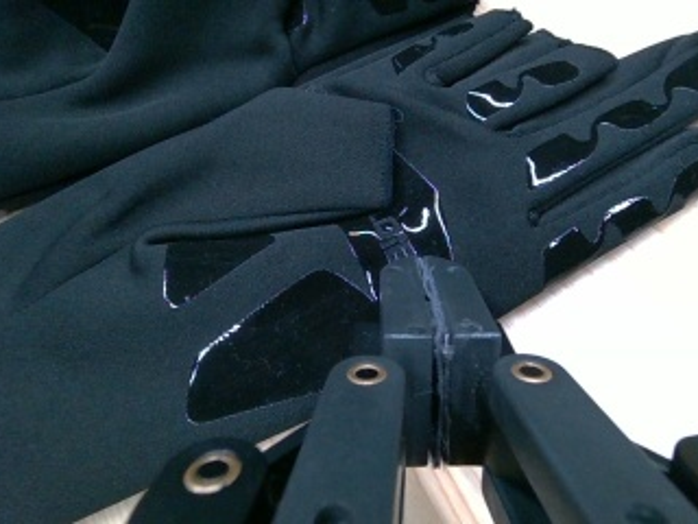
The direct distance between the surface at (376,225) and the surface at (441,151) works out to 31 mm.
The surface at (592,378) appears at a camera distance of 109 mm.
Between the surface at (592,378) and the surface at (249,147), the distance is 115 mm.
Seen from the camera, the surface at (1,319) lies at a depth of 131 mm.
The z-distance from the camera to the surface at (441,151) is 138 mm.
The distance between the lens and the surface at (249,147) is 148 mm.
